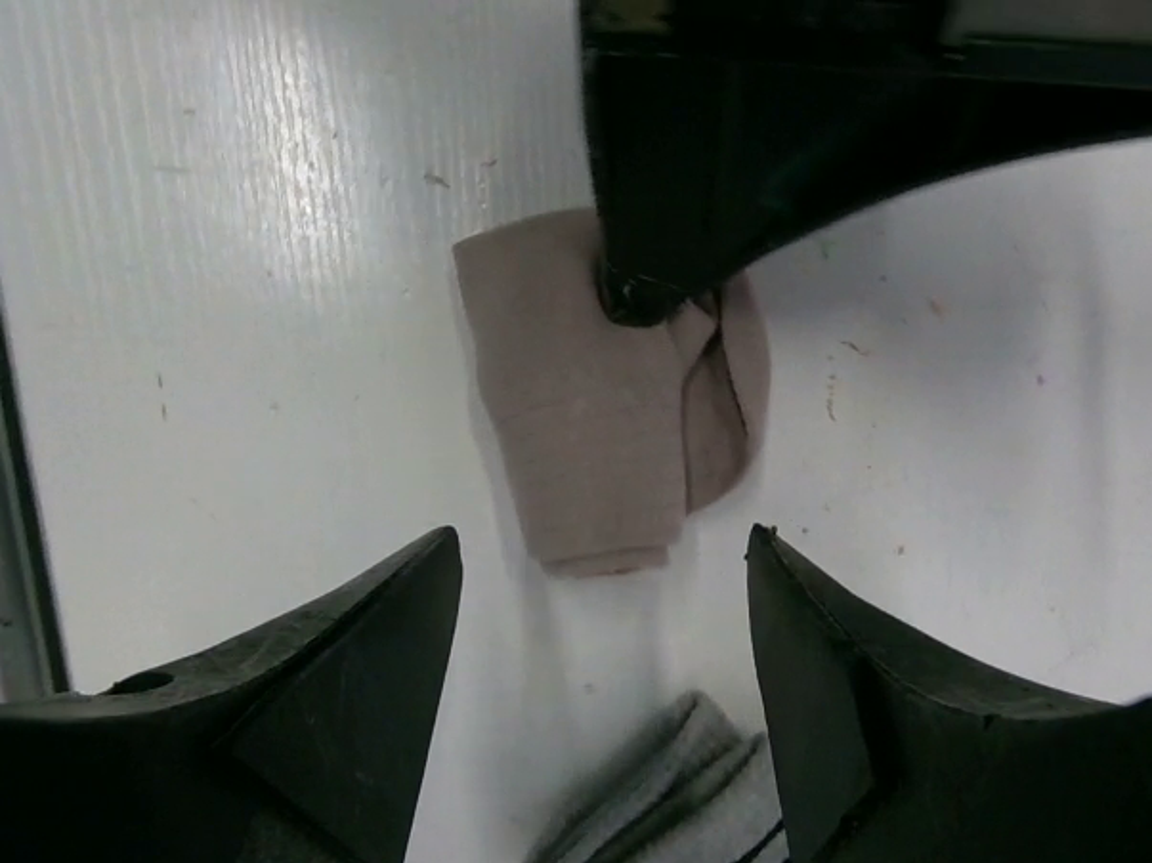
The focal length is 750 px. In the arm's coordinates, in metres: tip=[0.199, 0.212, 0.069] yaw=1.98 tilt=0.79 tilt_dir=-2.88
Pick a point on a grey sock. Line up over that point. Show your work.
Grey sock: at (677, 825)
Spot straight below the gripper: (585, 518)
Gap right in the picture ≈ 0.026 m
Gap up in the picture ≈ -0.089 m
Picture right, in the arm's axes = (cos(yaw), sin(yaw)) = (cos(1.98), sin(1.98)) = (-0.398, 0.917)
Picture up, in the arm's axes = (-sin(yaw), cos(yaw)) = (-0.917, -0.398)
Move = gap right × picture right + gap up × picture up = 0.026 × (-0.398, 0.917) + (-0.089) × (-0.917, -0.398) = (0.071, 0.059) m
Target = tip + move = (0.199, 0.212) + (0.071, 0.059) = (0.270, 0.271) m
Length of the move = √(0.071² + 0.059²) = 0.092 m
Lined up before the move (within 0.02 m)? 0.092 ≥ 0.02, so no
